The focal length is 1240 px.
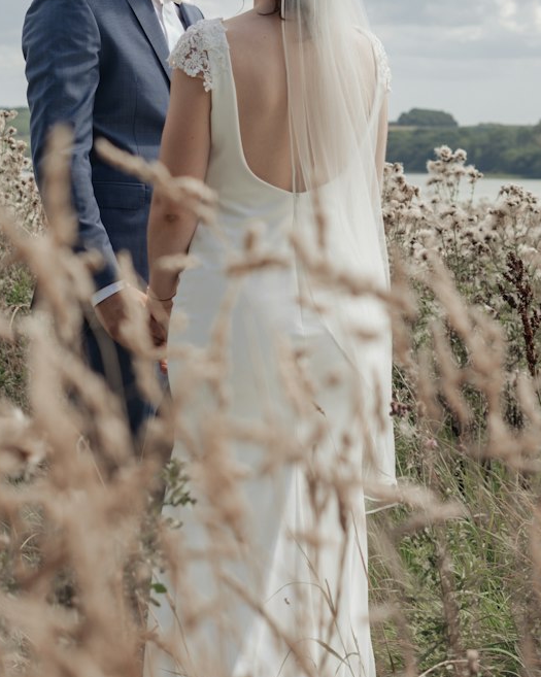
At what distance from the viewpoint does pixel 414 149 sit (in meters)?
7.31

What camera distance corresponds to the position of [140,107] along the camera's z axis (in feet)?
14.9

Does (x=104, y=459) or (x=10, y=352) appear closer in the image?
(x=104, y=459)

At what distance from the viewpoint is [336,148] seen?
3.86 metres

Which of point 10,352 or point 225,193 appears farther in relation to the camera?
point 10,352

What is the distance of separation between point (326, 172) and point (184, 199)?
7.47ft

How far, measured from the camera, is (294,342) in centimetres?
362

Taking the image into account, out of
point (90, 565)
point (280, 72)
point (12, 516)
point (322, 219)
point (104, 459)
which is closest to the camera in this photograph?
point (90, 565)

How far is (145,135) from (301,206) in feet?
3.10

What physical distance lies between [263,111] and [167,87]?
928 millimetres

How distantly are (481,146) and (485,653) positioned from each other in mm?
5136

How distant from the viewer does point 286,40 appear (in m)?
3.82

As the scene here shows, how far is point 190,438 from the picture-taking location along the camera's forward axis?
163 cm

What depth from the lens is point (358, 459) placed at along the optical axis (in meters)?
2.56

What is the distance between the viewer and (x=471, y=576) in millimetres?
4080

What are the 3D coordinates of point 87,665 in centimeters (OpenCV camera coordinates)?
(-18, 31, 122)

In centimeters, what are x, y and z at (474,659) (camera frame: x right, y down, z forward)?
(39, 62, 247)

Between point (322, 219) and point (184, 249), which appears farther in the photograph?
point (184, 249)

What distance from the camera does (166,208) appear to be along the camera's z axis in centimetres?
377

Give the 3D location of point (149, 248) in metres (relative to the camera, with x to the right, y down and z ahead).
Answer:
(-0.38, -0.28, 3.92)

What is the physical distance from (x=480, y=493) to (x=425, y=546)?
1.78ft

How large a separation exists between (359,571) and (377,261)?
1012mm

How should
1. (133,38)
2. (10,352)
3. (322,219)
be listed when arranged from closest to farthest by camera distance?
(322,219), (133,38), (10,352)
